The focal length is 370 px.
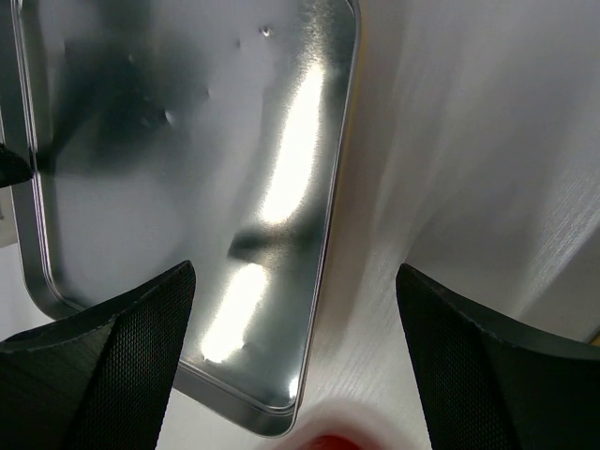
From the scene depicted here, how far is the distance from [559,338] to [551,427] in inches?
0.71

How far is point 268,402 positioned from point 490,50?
199mm

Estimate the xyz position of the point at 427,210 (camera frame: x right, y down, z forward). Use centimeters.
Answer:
(4.8, -0.5, 13.9)

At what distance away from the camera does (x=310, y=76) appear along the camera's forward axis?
14.4 cm

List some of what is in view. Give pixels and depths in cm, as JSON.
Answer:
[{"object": "lid", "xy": [178, 140], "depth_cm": 17.9}]

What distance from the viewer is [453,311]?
93 mm

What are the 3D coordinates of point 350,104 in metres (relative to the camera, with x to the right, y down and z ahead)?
(0.019, -0.046, 0.141)

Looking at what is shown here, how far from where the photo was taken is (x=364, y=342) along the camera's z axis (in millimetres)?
172

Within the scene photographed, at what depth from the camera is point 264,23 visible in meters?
0.14

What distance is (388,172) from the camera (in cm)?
14.2

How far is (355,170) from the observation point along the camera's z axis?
0.15 meters

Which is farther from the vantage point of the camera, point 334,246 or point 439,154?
point 334,246

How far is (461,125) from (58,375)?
0.426 ft

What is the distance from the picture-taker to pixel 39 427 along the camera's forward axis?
6.5 cm

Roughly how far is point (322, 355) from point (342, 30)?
14.9 centimetres

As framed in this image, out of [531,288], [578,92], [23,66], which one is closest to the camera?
[578,92]

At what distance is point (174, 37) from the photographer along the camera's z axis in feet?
0.53

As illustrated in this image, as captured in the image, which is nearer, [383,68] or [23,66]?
[383,68]
